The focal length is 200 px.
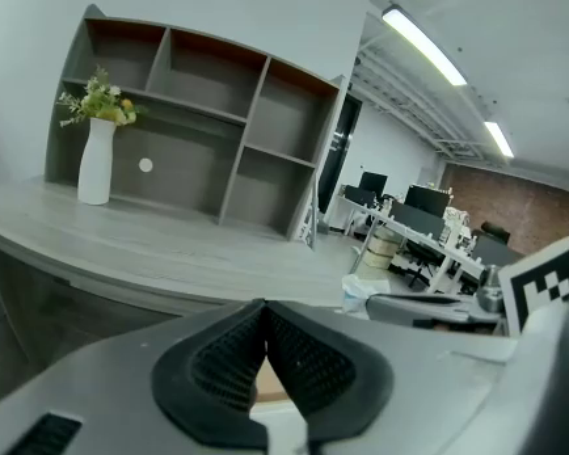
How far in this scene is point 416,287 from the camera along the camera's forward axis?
2659 mm

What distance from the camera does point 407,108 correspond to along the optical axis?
3.217 meters

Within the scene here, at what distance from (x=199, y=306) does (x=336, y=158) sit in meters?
3.910

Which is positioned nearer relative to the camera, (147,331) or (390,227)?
(147,331)

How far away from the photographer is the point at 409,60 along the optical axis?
6.404 ft

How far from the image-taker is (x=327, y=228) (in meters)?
3.914

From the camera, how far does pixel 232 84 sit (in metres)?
0.550

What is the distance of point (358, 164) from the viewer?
12.645ft

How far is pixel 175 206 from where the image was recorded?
63.6 cm

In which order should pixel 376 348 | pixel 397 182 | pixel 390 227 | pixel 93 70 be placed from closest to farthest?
pixel 376 348 < pixel 93 70 < pixel 390 227 < pixel 397 182

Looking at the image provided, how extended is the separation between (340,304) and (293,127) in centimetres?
59.6

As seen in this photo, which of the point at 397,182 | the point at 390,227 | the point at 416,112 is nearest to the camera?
the point at 390,227

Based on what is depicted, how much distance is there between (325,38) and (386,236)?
9.108ft

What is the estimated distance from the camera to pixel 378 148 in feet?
12.624

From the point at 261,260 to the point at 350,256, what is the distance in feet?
9.481

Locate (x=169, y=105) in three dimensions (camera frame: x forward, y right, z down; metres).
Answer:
(0.474, -0.347, -0.371)

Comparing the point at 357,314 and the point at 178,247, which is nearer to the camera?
the point at 357,314

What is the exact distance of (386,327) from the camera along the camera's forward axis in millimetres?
73

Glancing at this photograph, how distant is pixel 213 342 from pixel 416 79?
12.455ft

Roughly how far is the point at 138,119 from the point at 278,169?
537 mm

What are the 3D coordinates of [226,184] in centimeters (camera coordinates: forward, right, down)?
(67.9, -20.9, -15.5)

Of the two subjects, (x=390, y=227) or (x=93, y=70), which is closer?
(x=93, y=70)

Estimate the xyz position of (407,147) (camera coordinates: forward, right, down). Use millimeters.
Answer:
(4037, 2872, -1759)
